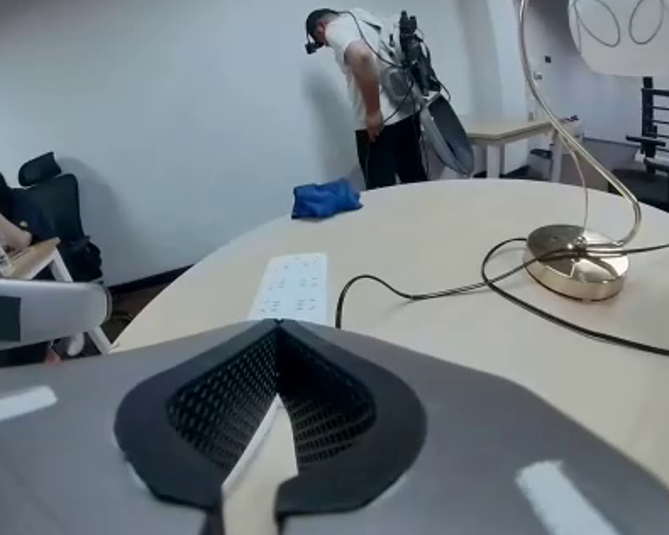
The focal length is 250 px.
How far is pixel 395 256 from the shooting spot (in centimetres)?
39.9

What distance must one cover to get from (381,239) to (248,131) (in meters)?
1.37

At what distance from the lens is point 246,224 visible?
65.62 inches

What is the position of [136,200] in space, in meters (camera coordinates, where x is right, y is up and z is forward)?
(-1.247, 0.372, 1.278)

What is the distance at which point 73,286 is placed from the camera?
3.43 inches

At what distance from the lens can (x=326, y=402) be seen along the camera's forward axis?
8.9 centimetres

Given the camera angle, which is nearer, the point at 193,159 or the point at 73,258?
the point at 73,258

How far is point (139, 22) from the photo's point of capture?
76.1 cm

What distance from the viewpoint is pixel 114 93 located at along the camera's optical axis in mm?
914

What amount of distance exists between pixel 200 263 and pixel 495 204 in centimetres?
59.6

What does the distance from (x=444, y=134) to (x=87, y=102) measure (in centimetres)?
205.5

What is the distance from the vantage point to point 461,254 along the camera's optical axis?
37.4cm

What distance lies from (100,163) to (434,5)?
2824mm

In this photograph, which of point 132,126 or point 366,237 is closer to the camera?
point 366,237

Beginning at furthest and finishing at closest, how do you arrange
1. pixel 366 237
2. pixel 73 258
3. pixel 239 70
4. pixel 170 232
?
pixel 170 232, pixel 239 70, pixel 73 258, pixel 366 237

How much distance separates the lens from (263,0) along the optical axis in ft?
3.24

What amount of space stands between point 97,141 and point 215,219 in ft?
3.06

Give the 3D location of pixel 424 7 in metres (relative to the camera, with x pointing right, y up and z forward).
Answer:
(0.848, 1.988, 1.382)

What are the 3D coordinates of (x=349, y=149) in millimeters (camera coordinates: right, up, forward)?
(131, 838, 1724)

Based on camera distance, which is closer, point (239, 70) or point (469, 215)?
point (469, 215)

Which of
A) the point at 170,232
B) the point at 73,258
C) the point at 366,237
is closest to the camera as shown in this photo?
the point at 366,237

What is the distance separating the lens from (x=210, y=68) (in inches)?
42.92

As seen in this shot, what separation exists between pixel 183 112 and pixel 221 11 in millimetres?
696
